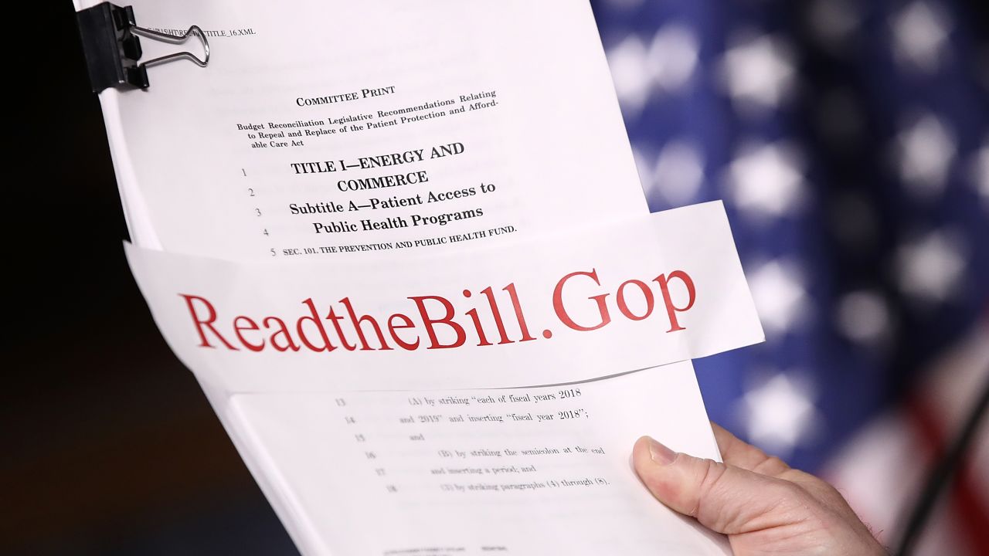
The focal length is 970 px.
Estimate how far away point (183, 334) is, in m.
0.46
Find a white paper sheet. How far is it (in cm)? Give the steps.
Position in the image: (459, 312)
Edges: (162, 331), (745, 292)
Size in pixels = √((745 - 162)² + (331 - 292)²) = 584 px
True size ≈ 25.6 cm
Depth = focal length × true size / size in pixels = 970 × 25.6 / 584 = 42.5 cm
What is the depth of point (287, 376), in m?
0.46
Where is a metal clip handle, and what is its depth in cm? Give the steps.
Position in the image: (175, 42)
Edges: (130, 32), (209, 50)
Size in pixels = √((209 - 130)² + (50 - 32)²) = 81 px
True size ≈ 3.4 cm
Depth = focal length × true size / size in pixels = 970 × 3.4 / 81 = 40.7 cm
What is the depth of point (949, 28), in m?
0.60
